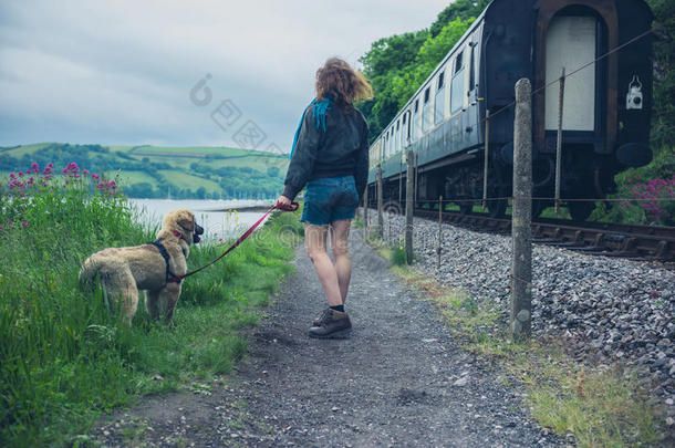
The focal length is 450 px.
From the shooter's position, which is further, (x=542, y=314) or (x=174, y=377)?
(x=542, y=314)

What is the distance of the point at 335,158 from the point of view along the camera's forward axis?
3.77 m

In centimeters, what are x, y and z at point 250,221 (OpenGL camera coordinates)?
(-281, 7, -1462)

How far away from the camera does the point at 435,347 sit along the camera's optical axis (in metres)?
3.68

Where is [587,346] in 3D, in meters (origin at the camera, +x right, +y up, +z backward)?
(1.77, -0.87, -3.20)

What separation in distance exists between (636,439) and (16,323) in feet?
10.0

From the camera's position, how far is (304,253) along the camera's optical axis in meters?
10.1

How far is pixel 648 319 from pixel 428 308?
2.12 m

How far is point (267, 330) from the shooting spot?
13.0ft

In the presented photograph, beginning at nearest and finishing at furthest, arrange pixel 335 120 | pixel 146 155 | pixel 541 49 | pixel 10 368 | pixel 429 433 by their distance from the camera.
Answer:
1. pixel 10 368
2. pixel 429 433
3. pixel 335 120
4. pixel 541 49
5. pixel 146 155

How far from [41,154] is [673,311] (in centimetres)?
836

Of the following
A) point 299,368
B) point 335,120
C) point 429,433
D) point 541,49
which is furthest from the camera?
point 541,49

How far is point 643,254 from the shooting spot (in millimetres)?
5746

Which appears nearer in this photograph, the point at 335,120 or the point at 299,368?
the point at 299,368

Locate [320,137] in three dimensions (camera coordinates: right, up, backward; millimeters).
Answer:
(-142, 714, -3732)

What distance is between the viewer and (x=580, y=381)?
2732mm

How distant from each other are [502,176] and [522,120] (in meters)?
5.19

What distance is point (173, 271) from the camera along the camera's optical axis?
137 inches

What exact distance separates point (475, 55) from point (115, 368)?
770cm

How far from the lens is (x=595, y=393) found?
8.34 ft

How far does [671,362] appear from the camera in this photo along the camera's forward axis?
263 cm

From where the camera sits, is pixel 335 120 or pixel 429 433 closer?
pixel 429 433

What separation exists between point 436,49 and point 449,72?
20025mm
